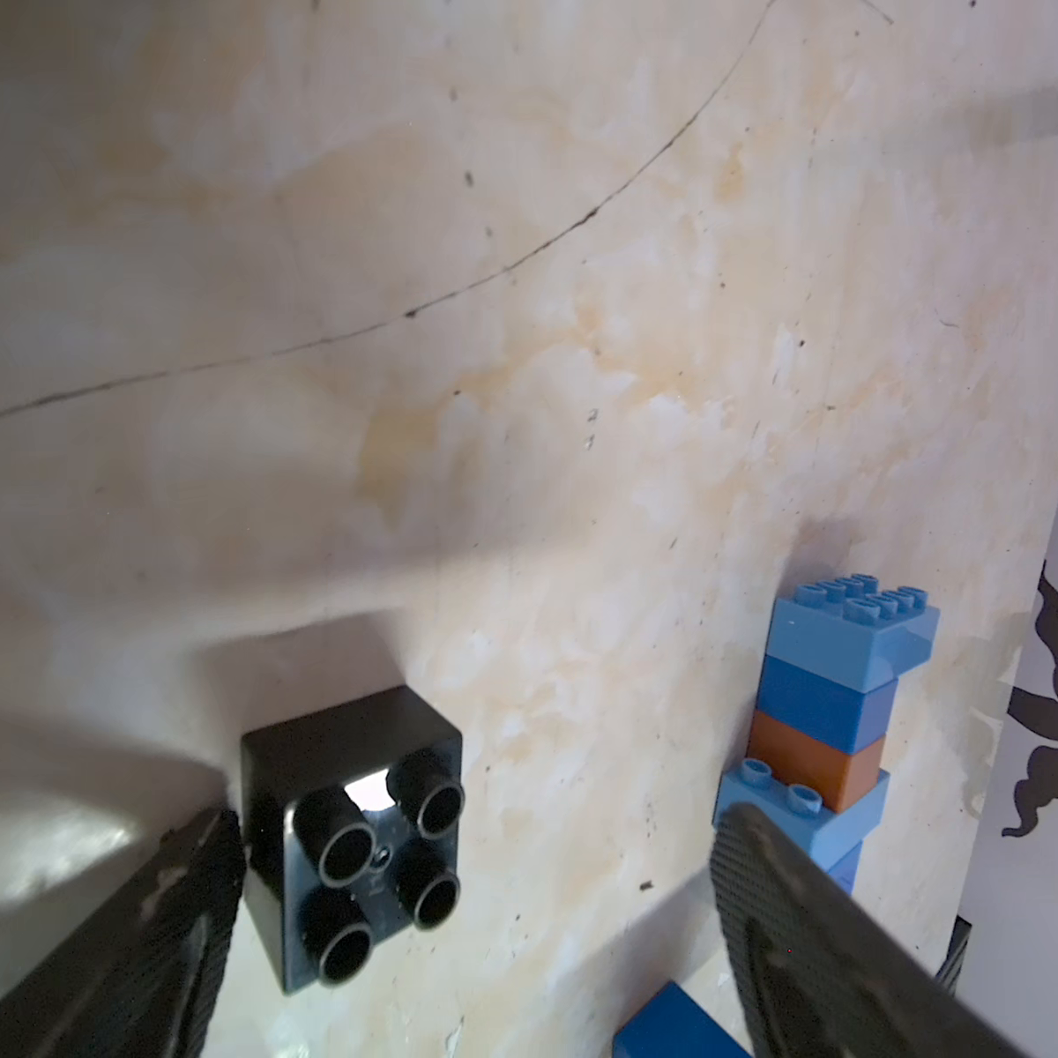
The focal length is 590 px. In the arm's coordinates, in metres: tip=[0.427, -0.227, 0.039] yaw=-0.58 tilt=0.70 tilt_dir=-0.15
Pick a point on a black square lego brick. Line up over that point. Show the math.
Black square lego brick: at (347, 843)
Where the gripper would land: (456, 830)
Error right in the picture ≈ -0.019 m
Error up in the picture ≈ 0.005 m, ignoring height (the point only appears below the landing spot because of the viewpoint)
Picture right, in the arm's axes = (cos(yaw), sin(yaw)) = (cos(-0.58), sin(-0.58)) = (0.836, -0.548)
Picture up, in the arm's axes = (-sin(yaw), cos(yaw)) = (0.548, 0.836)
Move = error right × picture right + error up × picture up = -0.019 × (0.836, -0.548) + 0.005 × (0.548, 0.836) = (-0.013, 0.015) m
Goal = tip + move = (0.427, -0.227) + (-0.013, 0.015) = (0.414, -0.212) m
Length of the move = √((-0.013)² + 0.015²) = 0.01985 m
Lined up before the move (within 0.02 m)? 0.01985 < 0.02, so yes
